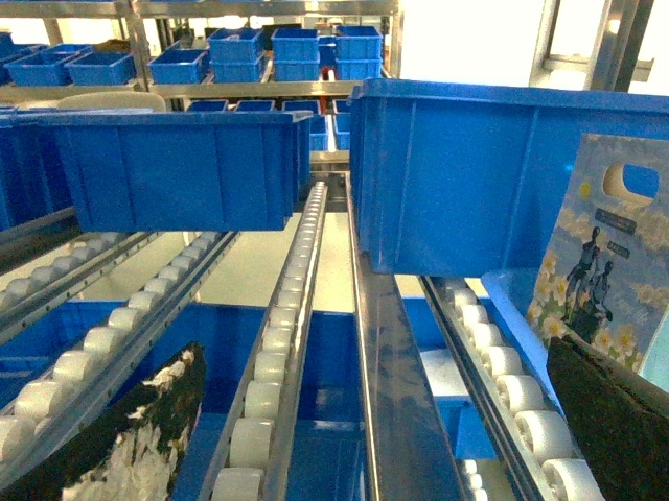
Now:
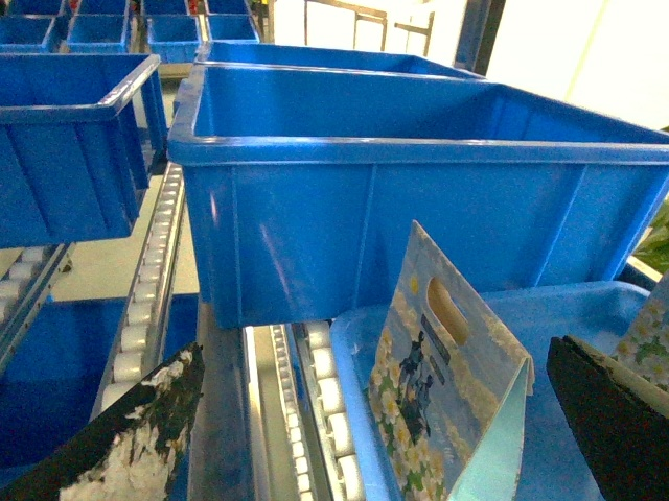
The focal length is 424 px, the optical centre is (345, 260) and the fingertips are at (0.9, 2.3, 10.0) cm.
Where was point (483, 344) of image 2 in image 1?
out of view
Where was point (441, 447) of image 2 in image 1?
[630, 317]
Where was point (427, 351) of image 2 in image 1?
[604, 240]
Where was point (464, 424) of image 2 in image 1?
[662, 271]
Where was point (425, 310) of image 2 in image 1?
[601, 202]
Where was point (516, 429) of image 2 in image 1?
out of view
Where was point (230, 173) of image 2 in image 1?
[411, 107]
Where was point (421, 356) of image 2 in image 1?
[596, 251]
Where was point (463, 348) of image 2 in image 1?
[654, 202]
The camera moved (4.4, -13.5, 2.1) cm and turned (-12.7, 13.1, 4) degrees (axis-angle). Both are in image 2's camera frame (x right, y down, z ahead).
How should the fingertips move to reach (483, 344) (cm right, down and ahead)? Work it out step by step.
In image 1: out of view, so can't triangulate
Depth by eye ≈ 19.7 cm
Right of the camera = (x − centre x) × depth / focal length = (483 − 345) × 19.7 / 424 = 6.4 cm
Down from the camera = (y − centre y) × depth / focal length = (344 − 260) × 19.7 / 424 = 3.9 cm
From the fingertips = (right, down, depth) − fingertips = (6.4, 3.9, 19.7) − (0.9, 2.3, 10.0) = (5.5, 1.6, 9.7) cm
Between the fingers? no
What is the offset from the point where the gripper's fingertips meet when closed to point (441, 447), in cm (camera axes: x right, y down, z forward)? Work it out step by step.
In image 1: (630, 317)
Lens distortion: small
With the camera's turn undone = (630, 317) rotated by (12.7, -13.1, -4) degrees = (506, 207)
Disparity in y = 207 − 447 = -240 px
Pixels from centre = 207 − 260 = -53 px
Depth = (focal length × move down − pixels from centre × move ahead) / disparity = (424 × (-13.5) − (-53) × 2.1) / (-240) = (-5724 − (-111.3)) / (-240) = -5612.7 / (-240) = 23.4 cm
Right of the camera = (x − centre x) × depth / focal length = (441 − 345) × 23.4 / 424 = 5.3 cm
Down from the camera = (y − centre y) × depth / focal length = (447 − 260) × 23.4 / 424 = 10.3 cm
From the fingertips = (right, down, depth) − fingertips = (5.3, 10.3, 23.4) − (0.9, 2.3, 10.0) = (4.4, 8.0, 13.4) cm
Between the fingers? no
